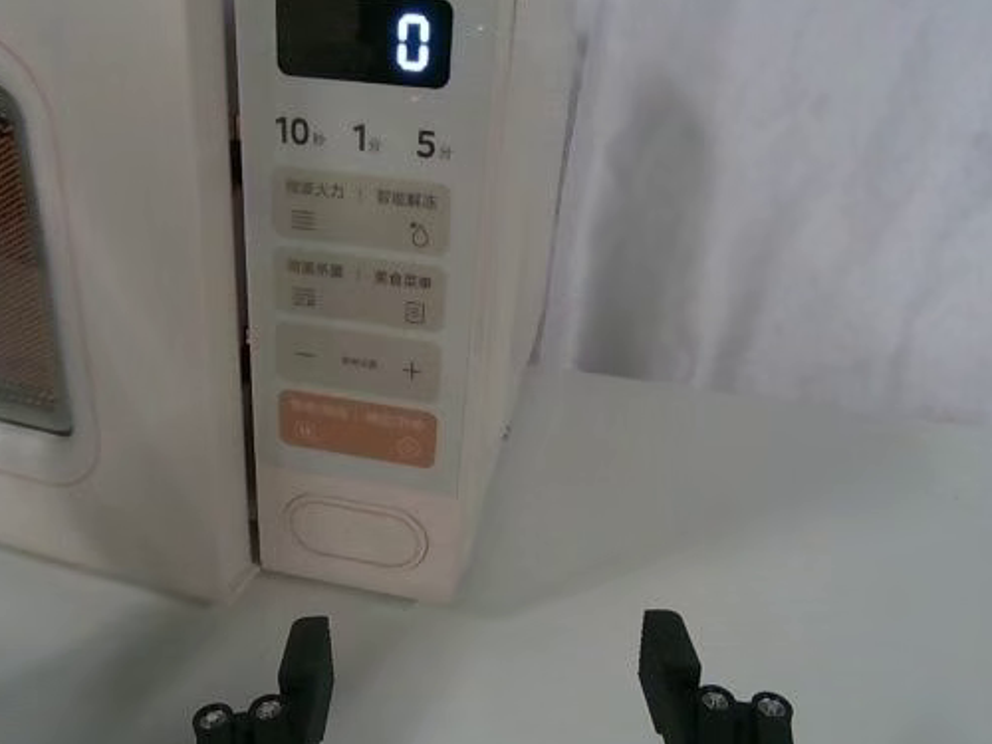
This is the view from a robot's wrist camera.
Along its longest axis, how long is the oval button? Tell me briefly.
Approximately 5.8 cm.
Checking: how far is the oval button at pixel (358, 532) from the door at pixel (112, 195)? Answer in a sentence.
My estimate is 15.1 cm.
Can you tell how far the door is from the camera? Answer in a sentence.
It's about 26.0 cm away.
